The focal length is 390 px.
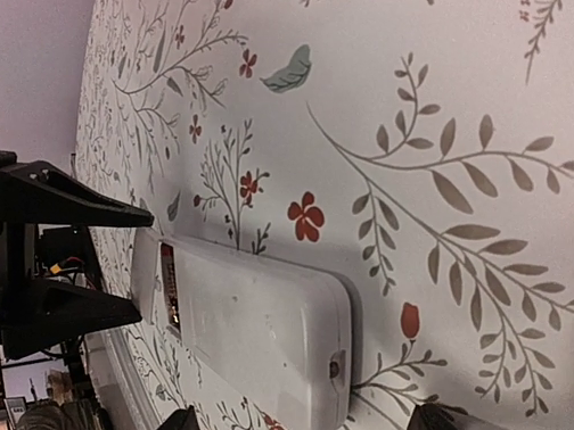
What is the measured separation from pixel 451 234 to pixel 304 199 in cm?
5.3

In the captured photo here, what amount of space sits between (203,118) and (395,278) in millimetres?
124

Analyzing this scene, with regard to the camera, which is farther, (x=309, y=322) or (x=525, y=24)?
(x=309, y=322)

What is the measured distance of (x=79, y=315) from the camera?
0.181m

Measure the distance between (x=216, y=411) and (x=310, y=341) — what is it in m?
0.133

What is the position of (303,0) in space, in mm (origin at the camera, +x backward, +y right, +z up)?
(-118, 5, 73)

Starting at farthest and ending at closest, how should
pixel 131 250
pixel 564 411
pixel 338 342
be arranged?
pixel 131 250, pixel 338 342, pixel 564 411

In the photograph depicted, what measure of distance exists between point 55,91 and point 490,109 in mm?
681

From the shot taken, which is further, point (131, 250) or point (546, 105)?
point (131, 250)

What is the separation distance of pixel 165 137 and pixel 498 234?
0.197 metres

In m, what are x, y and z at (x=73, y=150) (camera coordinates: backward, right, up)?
(-0.650, -0.400, 0.123)

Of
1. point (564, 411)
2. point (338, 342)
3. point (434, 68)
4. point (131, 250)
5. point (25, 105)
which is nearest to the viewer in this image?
point (564, 411)

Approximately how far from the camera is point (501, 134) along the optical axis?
0.072 m

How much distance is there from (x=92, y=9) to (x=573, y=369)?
677mm

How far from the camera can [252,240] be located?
0.152 m

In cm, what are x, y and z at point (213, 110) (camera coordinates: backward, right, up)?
(-17.2, -3.4, 4.8)

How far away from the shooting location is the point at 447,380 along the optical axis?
0.085 meters

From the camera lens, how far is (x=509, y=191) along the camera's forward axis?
0.072 metres

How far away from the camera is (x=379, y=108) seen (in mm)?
98

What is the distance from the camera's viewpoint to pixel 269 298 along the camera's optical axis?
115 mm

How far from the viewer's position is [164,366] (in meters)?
0.270

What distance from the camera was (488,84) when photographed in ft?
0.239

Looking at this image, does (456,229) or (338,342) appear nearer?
(456,229)
